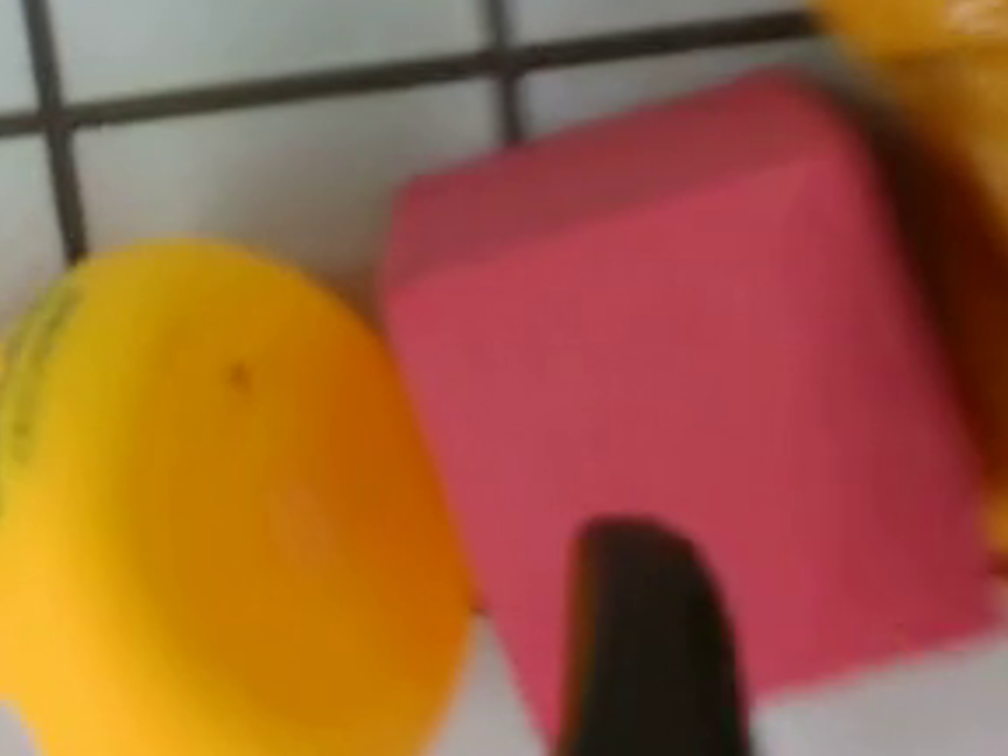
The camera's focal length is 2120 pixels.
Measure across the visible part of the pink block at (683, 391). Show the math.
True span ≈ 4.8 cm
Endpoints: (595, 121), (781, 689)
Span in the image = √((781 - 595)² + (689 - 121)²) = 598 px
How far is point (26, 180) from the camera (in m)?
0.19
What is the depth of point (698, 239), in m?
0.15
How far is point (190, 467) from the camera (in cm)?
15.5
